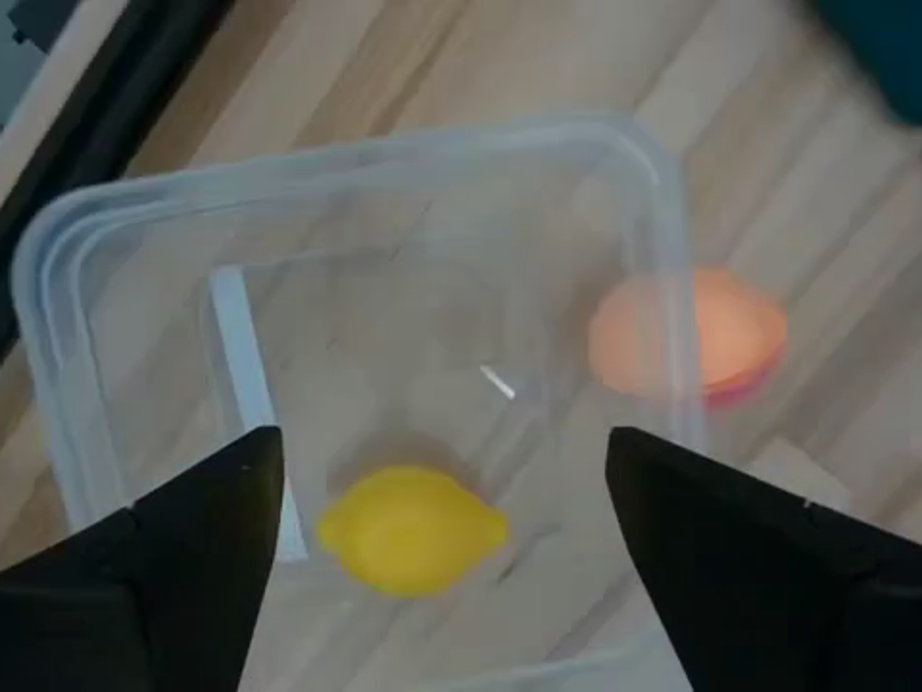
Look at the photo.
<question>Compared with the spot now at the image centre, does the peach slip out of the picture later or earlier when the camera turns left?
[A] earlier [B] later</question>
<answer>[A] earlier</answer>
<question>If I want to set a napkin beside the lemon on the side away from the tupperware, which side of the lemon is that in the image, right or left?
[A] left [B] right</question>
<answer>[B] right</answer>
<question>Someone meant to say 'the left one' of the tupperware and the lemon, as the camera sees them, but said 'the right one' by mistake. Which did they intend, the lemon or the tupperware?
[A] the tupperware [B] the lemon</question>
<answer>[A] the tupperware</answer>
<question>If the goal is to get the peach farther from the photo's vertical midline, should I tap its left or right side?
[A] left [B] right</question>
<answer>[A] left</answer>
